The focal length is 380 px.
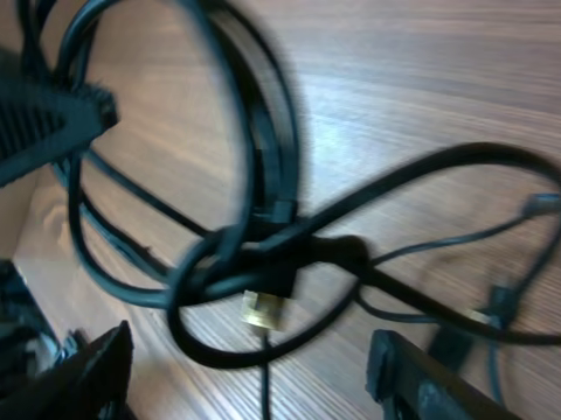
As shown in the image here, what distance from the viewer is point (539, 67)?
294mm

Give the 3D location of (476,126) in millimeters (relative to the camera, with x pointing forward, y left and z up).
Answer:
(313, -157, 67)

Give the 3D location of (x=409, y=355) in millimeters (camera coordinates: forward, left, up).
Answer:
(79, -26, -30)

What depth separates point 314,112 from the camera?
411mm

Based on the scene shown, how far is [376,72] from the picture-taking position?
374 millimetres

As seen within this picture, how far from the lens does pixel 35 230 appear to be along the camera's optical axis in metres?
0.827

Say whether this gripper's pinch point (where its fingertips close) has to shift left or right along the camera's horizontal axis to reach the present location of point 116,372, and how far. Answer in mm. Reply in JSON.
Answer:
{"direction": "left", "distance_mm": 30}

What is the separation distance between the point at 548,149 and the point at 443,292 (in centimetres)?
12.8

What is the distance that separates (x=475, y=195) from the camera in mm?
306

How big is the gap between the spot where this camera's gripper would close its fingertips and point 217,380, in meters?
0.380

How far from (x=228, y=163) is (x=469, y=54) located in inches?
11.03

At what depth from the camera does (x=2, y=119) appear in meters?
0.141

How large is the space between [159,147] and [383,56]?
0.356 meters

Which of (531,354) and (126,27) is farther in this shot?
(126,27)

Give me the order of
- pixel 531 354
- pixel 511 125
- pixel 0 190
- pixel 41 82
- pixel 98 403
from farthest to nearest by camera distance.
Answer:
pixel 0 190 → pixel 511 125 → pixel 531 354 → pixel 41 82 → pixel 98 403

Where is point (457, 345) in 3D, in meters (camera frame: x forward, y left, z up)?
(0.295, -0.134, -0.103)

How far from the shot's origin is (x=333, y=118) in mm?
395

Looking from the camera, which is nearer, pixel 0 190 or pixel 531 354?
pixel 531 354

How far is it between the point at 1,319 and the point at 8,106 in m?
2.641

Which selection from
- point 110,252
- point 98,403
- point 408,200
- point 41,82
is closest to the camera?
point 98,403

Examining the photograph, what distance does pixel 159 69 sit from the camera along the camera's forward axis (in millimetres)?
614

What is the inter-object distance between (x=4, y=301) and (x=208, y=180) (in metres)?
2.119

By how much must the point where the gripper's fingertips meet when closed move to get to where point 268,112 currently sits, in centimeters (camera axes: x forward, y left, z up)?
(1.1, -0.3, 6.2)

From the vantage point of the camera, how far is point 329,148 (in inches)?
15.43

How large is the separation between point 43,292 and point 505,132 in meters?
0.834

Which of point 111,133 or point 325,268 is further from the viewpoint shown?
point 111,133

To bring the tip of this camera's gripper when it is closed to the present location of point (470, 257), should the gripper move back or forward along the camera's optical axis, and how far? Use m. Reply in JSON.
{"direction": "forward", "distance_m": 0.206}
